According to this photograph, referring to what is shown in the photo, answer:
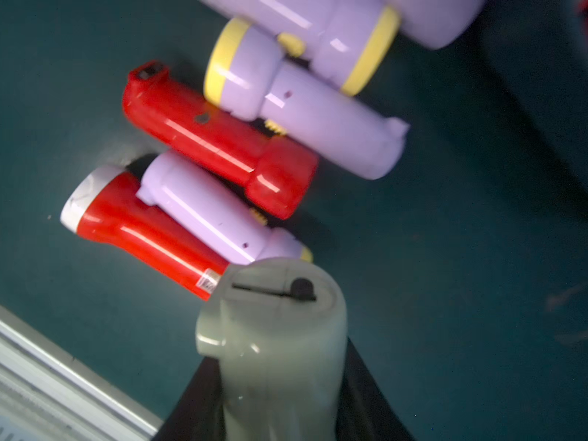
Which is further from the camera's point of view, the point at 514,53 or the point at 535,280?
the point at 535,280

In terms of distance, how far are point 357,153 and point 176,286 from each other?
17.4cm

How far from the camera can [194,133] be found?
0.467 ft

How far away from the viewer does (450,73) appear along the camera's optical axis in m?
0.182

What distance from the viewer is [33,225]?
0.587ft

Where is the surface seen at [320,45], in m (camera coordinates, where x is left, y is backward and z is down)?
(-0.014, -0.139, -0.092)

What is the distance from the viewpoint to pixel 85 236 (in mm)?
147

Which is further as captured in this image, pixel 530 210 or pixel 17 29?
pixel 530 210

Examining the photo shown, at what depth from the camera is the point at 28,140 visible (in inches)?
6.43

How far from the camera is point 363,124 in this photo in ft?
0.503

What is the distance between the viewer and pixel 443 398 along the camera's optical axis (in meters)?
0.258

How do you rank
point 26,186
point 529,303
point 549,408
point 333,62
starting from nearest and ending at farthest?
point 333,62, point 26,186, point 529,303, point 549,408

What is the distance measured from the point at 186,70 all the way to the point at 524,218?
0.281m

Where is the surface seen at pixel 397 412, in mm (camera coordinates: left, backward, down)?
(-99, -259, 175)

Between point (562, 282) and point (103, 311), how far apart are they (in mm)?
395

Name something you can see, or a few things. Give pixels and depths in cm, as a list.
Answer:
- cream-yellow flashlight (275, 336): 6.3 cm

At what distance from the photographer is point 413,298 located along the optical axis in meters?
0.227
